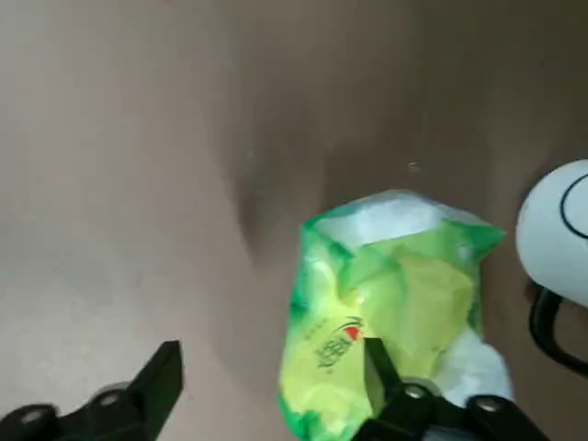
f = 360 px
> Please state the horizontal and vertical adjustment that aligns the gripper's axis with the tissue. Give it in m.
Right 0.05 metres and up 0.02 metres
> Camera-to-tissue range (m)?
About 0.14 metres
